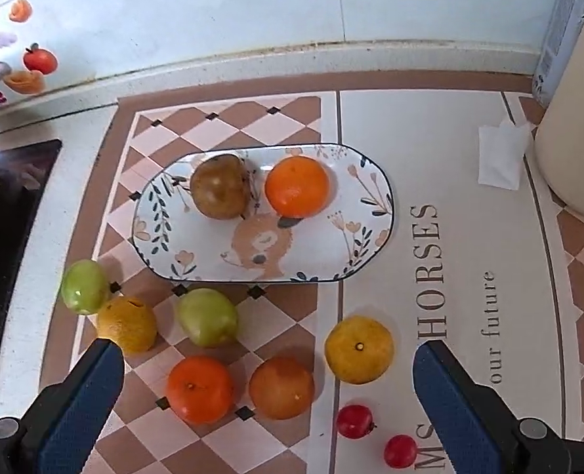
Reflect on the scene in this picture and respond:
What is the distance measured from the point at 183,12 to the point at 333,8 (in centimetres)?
18.5

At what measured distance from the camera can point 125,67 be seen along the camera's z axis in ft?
1.688

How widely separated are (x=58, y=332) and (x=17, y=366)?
80 millimetres

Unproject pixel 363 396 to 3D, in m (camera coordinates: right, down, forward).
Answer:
(0.065, 0.142, 0.338)

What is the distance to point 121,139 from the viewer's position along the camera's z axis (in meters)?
0.523

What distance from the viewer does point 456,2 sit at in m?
0.401

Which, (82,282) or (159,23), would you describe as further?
(159,23)

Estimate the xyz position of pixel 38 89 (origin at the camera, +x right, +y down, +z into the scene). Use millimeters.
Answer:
(-411, -243, 537)

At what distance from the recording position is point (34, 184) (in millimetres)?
513

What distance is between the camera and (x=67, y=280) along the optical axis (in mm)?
381

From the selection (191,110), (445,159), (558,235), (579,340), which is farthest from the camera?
(191,110)

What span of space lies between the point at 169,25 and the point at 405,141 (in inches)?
12.92

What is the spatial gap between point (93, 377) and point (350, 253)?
31.5 cm

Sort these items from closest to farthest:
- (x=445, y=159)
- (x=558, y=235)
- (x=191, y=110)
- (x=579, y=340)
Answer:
1. (x=579, y=340)
2. (x=558, y=235)
3. (x=445, y=159)
4. (x=191, y=110)

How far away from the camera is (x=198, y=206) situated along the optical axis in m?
0.399

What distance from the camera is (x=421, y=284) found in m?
0.376

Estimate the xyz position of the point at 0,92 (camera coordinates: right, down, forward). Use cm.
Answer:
(-49.6, -24.9, 53.0)

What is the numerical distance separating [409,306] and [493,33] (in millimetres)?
367

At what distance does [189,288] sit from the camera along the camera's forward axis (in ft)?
1.345

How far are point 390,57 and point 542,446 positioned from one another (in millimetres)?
506

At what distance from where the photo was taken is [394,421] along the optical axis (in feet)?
1.064

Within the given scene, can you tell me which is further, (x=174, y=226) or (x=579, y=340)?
(x=174, y=226)

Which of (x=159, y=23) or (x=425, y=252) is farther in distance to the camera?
(x=159, y=23)
